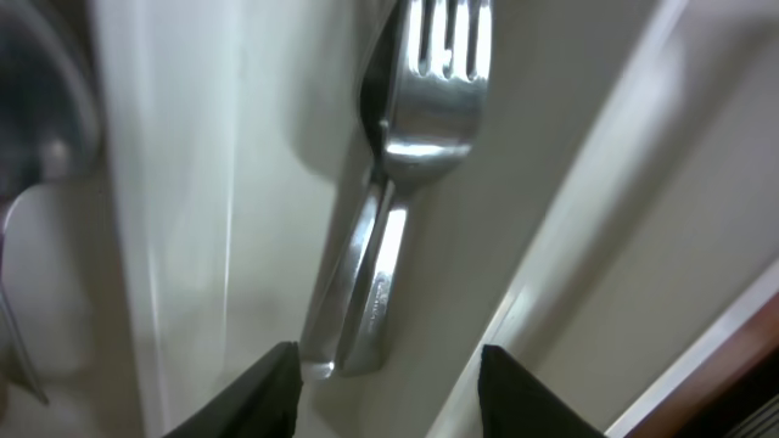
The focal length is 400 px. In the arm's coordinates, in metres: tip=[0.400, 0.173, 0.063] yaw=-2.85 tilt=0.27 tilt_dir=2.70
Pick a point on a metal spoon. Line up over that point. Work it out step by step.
Metal spoon: at (50, 123)
Going straight down, the gripper lands at: (349, 206)
Offset right in the image ~ -0.084 m
Offset up in the image ~ 0.041 m
Image right, in the arm's axes = (cos(yaw), sin(yaw)) = (cos(-2.85), sin(-2.85)) = (-0.958, -0.287)
Image up, in the arm's axes = (-sin(yaw), cos(yaw)) = (0.287, -0.958)
Move = offset right * image right + offset up * image up = -0.084 * (-0.958, -0.287) + 0.041 * (0.287, -0.958) = (0.092, -0.015) m
Target = tip + move = (0.400, 0.173) + (0.092, -0.015) = (0.492, 0.158) m
Length of the move = sqrt(0.092**2 + (-0.015)**2) = 0.093 m
Lined up before the move (within 0.02 m)? 0.093 >= 0.02, so no
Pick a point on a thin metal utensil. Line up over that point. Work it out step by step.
Thin metal utensil: at (320, 340)
Going straight down, the gripper lands at: (349, 206)
Offset right in the image ~ -0.018 m
Offset up in the image ~ -0.070 m
Image right, in the arm's axes = (cos(yaw), sin(yaw)) = (cos(-2.85), sin(-2.85)) = (-0.958, -0.287)
Image up, in the arm's axes = (-sin(yaw), cos(yaw)) = (0.287, -0.958)
Move = offset right * image right + offset up * image up = -0.018 * (-0.958, -0.287) + (-0.070) * (0.287, -0.958) = (-0.003, 0.072) m
Target = tip + move = (0.400, 0.173) + (-0.003, 0.072) = (0.397, 0.245) m
Length of the move = sqrt((-0.003)**2 + 0.072**2) = 0.072 m
Lined up before the move (within 0.02 m)? 0.072 >= 0.02, so no
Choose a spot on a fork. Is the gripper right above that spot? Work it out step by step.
Fork: at (444, 44)
Going straight down, the gripper lands at: (349, 206)
Offset right in the image ~ 0.031 m
Offset up in the image ~ 0.058 m
Image right, in the arm's axes = (cos(yaw), sin(yaw)) = (cos(-2.85), sin(-2.85)) = (-0.958, -0.287)
Image up, in the arm's axes = (-sin(yaw), cos(yaw)) = (0.287, -0.958)
Move = offset right * image right + offset up * image up = 0.031 * (-0.958, -0.287) + 0.058 * (0.287, -0.958) = (-0.013, -0.064) m
Target = tip + move = (0.400, 0.173) + (-0.013, -0.064) = (0.387, 0.109) m
Length of the move = sqrt((-0.013)**2 + (-0.064)**2) = 0.065 m
Lined up (within 0.02 m)? 0.065 >= 0.02, so no
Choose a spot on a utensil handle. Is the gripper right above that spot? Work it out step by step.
Utensil handle: at (360, 359)
Going straight down, the gripper lands at: (349, 206)
Offset right in the image ~ 0.000 m
Offset up in the image ~ -0.086 m
Image right, in the arm's axes = (cos(yaw), sin(yaw)) = (cos(-2.85), sin(-2.85)) = (-0.958, -0.287)
Image up, in the arm's axes = (-sin(yaw), cos(yaw)) = (0.287, -0.958)
Move = offset right * image right + offset up * image up = 0.000 * (-0.958, -0.287) + (-0.086) * (0.287, -0.958) = (-0.025, 0.082) m
Target = tip + move = (0.400, 0.173) + (-0.025, 0.082) = (0.375, 0.255) m
Length of the move = sqrt((-0.025)**2 + 0.082**2) = 0.086 m
Lined up (within 0.02 m)? 0.086 >= 0.02, so no
